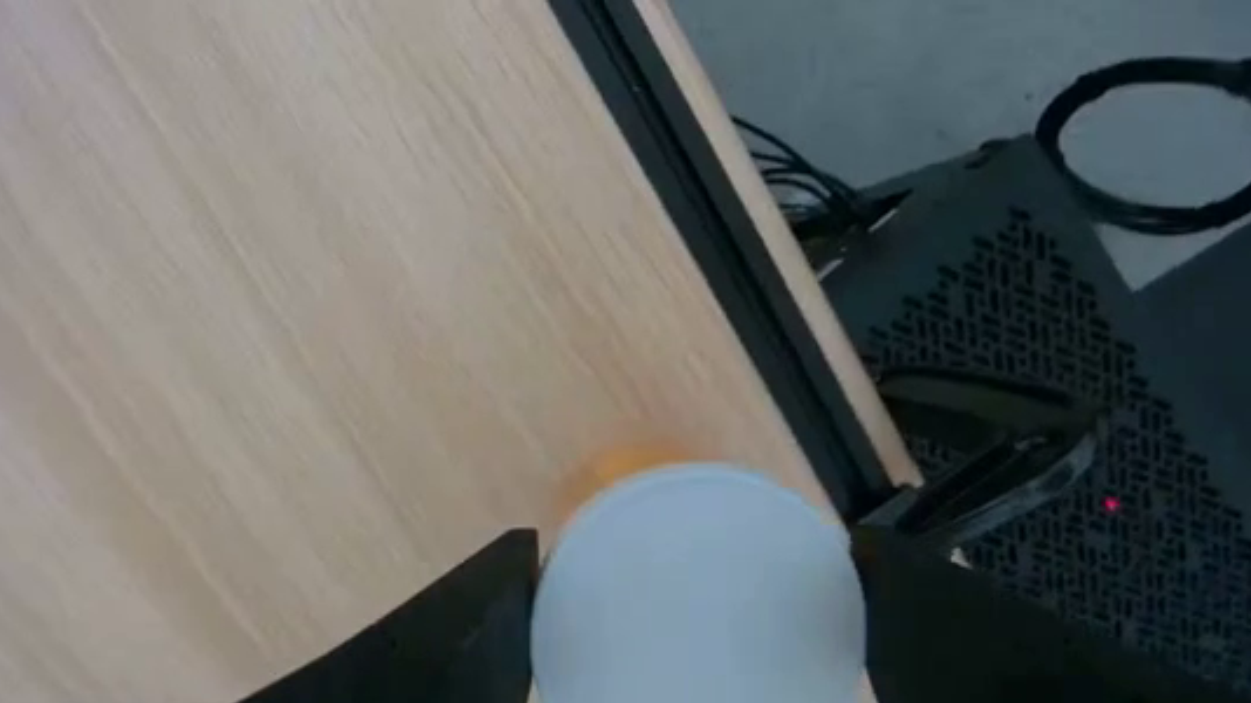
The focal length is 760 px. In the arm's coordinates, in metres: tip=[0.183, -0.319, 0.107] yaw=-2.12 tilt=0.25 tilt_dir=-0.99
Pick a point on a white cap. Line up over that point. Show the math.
White cap: pixel (699, 596)
Going straight down, the gripper lands at: (690, 554)
Offset right in the picture: about -0.002 m
Offset up in the picture: about -0.001 m
Picture right, in the arm's axes = (cos(yaw), sin(yaw)) = (cos(-2.12), sin(-2.12)) = (-0.522, -0.853)
Picture up, in the arm's axes = (-sin(yaw), cos(yaw)) = (0.853, -0.522)
Move = offset right * picture right + offset up * picture up = -0.002 * (-0.522, -0.853) + (-0.001) * (0.853, -0.522) = (0.000, 0.002) m
Target = tip + move = (0.183, -0.319) + (0.000, 0.002) = (0.183, -0.317) m
Length of the move = sqrt(0.000^2 + 0.002^2) = 0.002 m
Already lined up (within 0.02 m)? 0.002 < 0.02, so yes
